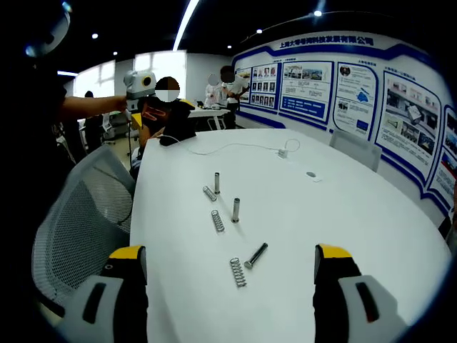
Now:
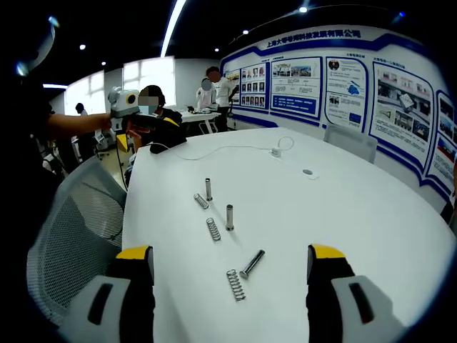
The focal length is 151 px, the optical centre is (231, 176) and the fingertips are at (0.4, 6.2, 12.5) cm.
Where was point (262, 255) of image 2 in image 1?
[265, 248]
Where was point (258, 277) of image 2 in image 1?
[261, 268]
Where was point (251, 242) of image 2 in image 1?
[255, 234]
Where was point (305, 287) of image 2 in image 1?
[312, 287]
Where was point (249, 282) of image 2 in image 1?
[252, 272]
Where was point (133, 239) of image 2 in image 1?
[140, 226]
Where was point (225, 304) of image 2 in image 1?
[227, 290]
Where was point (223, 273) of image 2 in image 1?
[227, 261]
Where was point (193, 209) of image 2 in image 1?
[202, 200]
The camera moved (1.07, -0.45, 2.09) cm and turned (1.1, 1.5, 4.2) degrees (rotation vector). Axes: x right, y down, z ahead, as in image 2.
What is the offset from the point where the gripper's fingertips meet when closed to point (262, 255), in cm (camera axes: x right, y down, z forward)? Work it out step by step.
Same point in image 1: (265, 248)
Lens distortion: too large to triangulate
Depth ≈ 22.9 cm
Right of the camera ≈ 5.3 cm
Down from the camera ≈ 13.5 cm
From the fingertips = (right, down, depth) - fingertips = (5.3, 13.5, 22.9) - (0.4, 6.2, 12.5) = (4.9, 7.3, 10.4) cm
Is that point where the fingertips would close? no
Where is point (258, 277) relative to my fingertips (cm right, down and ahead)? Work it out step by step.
Same point in image 1: (261, 268)
Lens distortion: too large to triangulate
Depth ≈ 19.6 cm
Right of the camera ≈ 4.4 cm
Down from the camera ≈ 15.8 cm
From the fingertips = (right, down, depth) - fingertips = (4.4, 15.8, 19.6) - (0.4, 6.2, 12.5) = (4.0, 9.6, 7.1) cm
Is that point where the fingertips would close? no
